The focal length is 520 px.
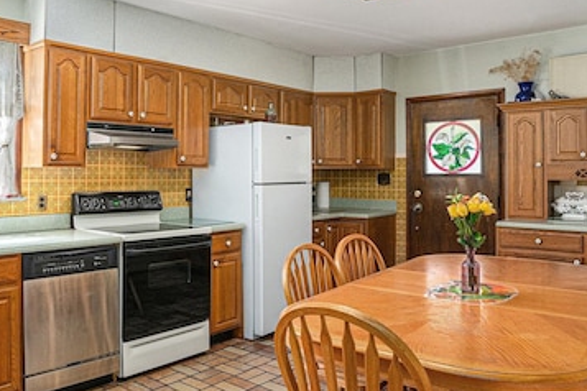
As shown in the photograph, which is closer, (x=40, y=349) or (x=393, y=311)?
(x=393, y=311)

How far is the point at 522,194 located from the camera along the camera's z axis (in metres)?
4.70

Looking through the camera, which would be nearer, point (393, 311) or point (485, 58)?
point (393, 311)

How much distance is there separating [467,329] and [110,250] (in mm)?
2108

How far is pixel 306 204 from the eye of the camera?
4.58m

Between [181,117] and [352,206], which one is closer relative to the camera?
[181,117]

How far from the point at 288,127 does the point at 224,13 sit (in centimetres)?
104

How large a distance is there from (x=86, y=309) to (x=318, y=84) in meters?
3.48

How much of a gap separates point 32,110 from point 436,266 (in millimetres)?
2716

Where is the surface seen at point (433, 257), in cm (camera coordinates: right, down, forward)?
(87, 39, 357)

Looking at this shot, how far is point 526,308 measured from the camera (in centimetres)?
234

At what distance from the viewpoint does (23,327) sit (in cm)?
275

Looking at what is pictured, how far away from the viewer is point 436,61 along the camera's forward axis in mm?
5506

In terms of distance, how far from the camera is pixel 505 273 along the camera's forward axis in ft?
10.1

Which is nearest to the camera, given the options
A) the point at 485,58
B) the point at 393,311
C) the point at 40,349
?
the point at 393,311

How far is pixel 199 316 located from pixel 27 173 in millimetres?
1576

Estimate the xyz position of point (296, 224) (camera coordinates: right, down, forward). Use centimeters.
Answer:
(1, 24, 446)

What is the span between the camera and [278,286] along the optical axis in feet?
14.1

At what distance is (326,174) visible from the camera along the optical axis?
608 centimetres

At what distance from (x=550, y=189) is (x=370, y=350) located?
3.91 m

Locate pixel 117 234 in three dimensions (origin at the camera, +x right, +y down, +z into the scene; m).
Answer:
(-1.14, 0.25, 3.28)

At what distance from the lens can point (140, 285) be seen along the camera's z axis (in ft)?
10.9

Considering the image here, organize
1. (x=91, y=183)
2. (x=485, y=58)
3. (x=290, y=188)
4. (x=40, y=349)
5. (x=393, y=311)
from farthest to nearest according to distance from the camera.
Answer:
(x=485, y=58), (x=290, y=188), (x=91, y=183), (x=40, y=349), (x=393, y=311)
